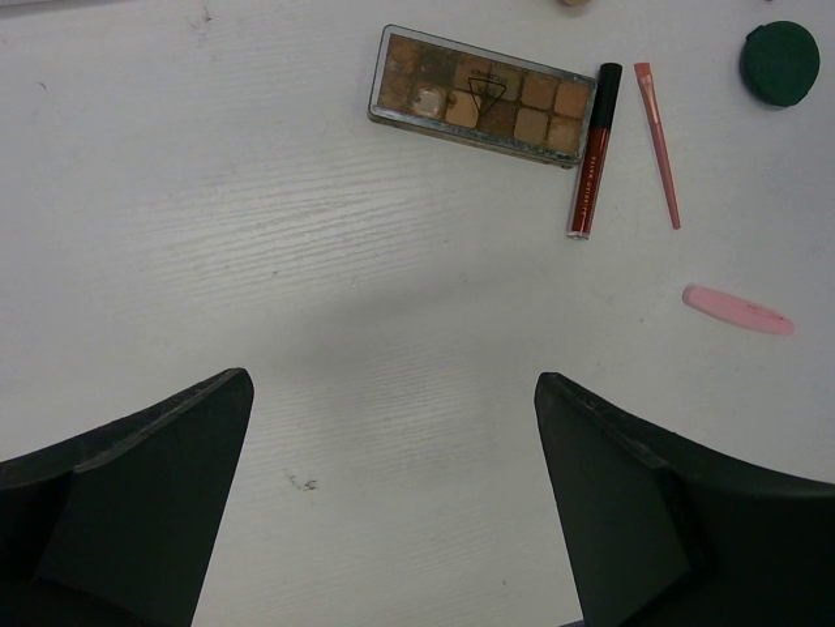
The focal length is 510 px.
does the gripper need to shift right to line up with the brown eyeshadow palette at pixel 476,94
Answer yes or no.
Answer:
Yes
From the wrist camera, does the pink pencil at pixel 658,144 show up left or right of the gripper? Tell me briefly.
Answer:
Hmm, right.
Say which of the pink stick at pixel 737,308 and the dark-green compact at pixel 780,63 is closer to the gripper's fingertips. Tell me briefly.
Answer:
It's the pink stick that's closer.
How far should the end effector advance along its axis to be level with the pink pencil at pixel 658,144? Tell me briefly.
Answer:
I'd say 20 cm.
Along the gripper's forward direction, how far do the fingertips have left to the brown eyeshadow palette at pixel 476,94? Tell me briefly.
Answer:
21 cm along the approach axis.
